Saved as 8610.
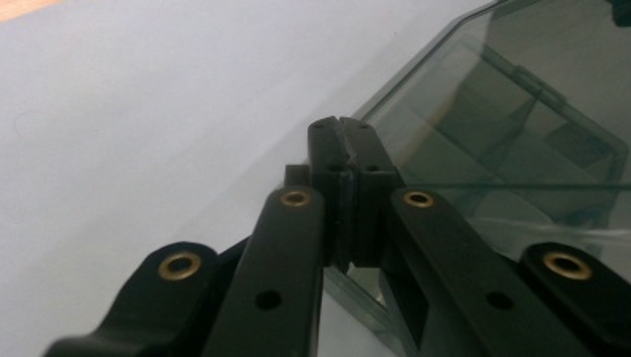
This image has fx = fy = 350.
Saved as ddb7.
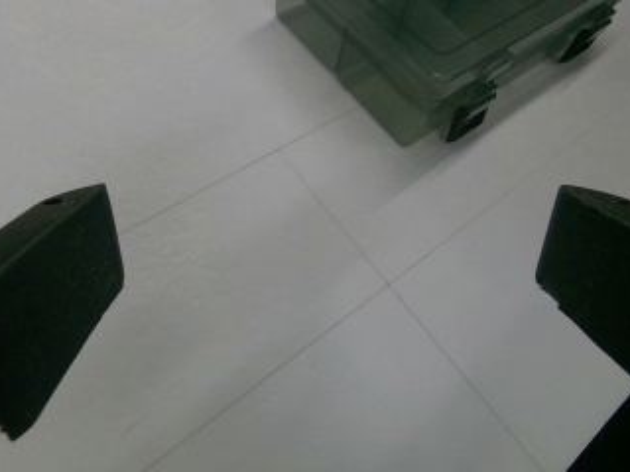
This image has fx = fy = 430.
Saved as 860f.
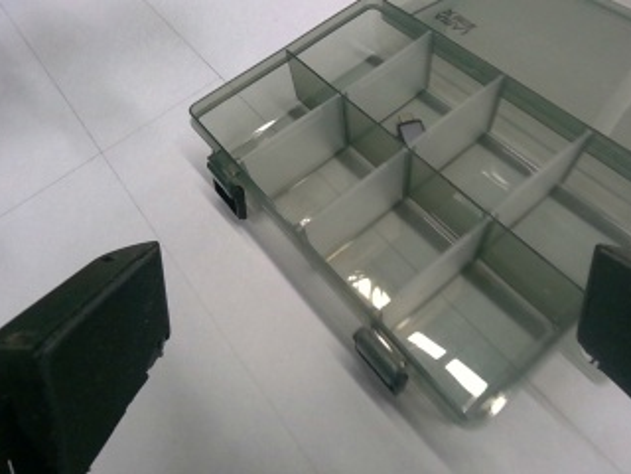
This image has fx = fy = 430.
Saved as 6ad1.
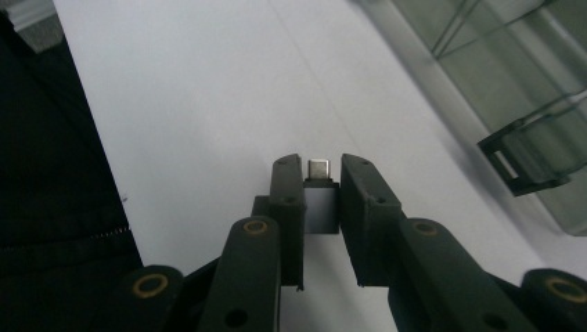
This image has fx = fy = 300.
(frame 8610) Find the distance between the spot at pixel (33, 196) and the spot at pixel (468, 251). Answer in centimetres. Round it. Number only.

19

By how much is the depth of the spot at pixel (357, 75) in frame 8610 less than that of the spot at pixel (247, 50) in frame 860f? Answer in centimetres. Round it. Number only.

5

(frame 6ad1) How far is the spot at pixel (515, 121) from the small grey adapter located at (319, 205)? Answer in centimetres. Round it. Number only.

8

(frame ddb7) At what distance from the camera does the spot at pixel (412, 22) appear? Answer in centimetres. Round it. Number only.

23

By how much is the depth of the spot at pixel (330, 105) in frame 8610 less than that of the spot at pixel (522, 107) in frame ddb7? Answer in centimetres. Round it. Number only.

4

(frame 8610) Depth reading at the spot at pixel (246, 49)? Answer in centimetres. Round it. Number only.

24

